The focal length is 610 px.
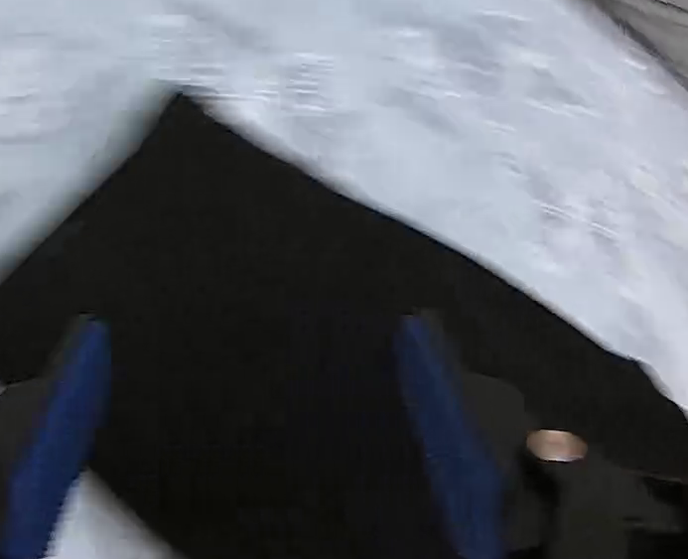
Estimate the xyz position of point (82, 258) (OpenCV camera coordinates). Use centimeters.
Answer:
(-10.7, -0.6, 23.8)

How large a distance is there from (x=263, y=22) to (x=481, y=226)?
7.84 inches

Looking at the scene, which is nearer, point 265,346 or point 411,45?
point 265,346

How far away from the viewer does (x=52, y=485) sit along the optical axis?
0.264 feet

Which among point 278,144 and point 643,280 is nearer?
point 278,144

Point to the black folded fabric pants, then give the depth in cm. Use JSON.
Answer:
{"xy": [314, 350], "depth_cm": 26.7}

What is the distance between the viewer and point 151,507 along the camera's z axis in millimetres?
211

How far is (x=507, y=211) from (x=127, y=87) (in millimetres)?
260

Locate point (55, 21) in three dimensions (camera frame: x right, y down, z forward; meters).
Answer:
(-0.162, -0.143, 0.297)

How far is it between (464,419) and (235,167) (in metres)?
0.225

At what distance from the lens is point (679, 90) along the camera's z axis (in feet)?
2.629

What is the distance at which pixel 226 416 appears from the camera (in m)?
0.235

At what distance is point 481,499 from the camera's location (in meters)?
0.080

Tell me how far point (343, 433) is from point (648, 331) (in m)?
0.295

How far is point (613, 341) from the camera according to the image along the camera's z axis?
404 mm

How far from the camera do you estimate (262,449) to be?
0.237 m

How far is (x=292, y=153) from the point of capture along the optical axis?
337 mm

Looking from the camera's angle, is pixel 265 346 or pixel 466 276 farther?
pixel 466 276
